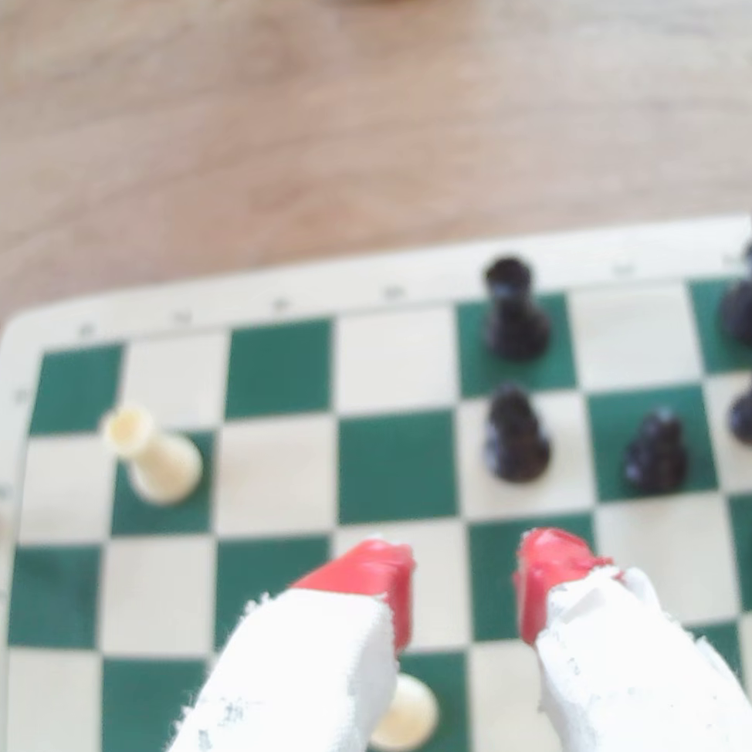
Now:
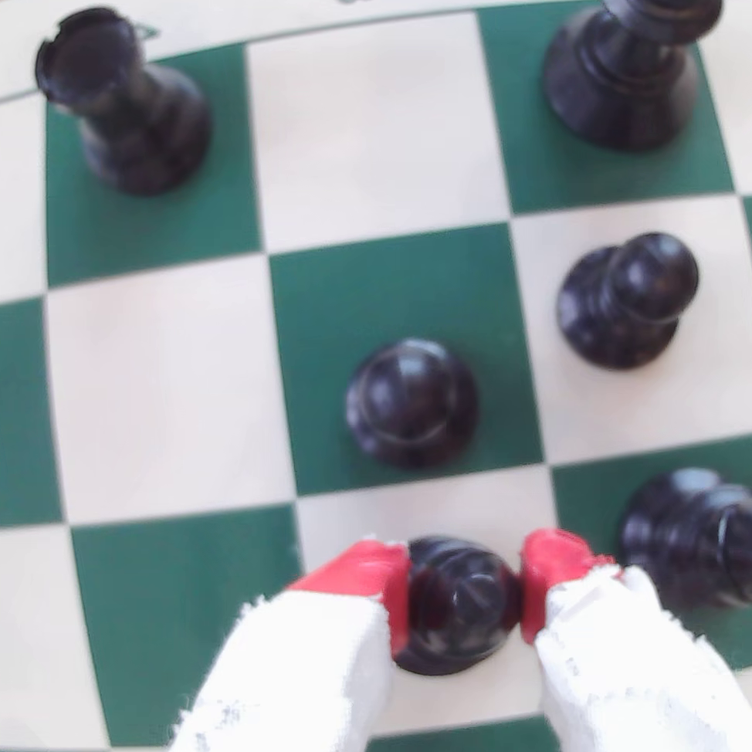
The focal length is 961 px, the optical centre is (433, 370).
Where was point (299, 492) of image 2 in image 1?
[597, 504]
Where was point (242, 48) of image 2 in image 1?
[566, 292]
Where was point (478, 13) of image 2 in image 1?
[685, 282]
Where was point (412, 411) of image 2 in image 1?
[665, 430]
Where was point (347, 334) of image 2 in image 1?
[623, 430]
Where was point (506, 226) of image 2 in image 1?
[700, 382]
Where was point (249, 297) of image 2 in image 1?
[573, 414]
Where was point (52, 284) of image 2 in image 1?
[462, 399]
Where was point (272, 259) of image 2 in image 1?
[585, 395]
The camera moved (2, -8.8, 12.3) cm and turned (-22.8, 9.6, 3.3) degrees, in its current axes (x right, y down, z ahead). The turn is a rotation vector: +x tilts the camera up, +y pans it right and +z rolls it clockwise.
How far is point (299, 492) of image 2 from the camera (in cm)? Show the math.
Match in image 1: (597, 504)
Lens distortion: small
With the camera's turn undone = (597, 504) rotated by (22.8, -9.6, -3.3) degrees = (431, 110)
Parallax in y = 110 − 492 = -382 px
Pixels from centre = 110 − 370 = -260 px
Depth = (focal length × move down − pixels from centre × move ahead) / parallax = (961 × (-8.8) − (-260) × 12.3) / (-382) = (-8456.8 − (-3198)) / (-382) = -5258.8 / (-382) = 13.8 cm
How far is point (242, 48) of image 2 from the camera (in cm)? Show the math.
Match in image 1: (566, 292)
Lens distortion: too large to triangulate
Depth ≈ 14.8 cm
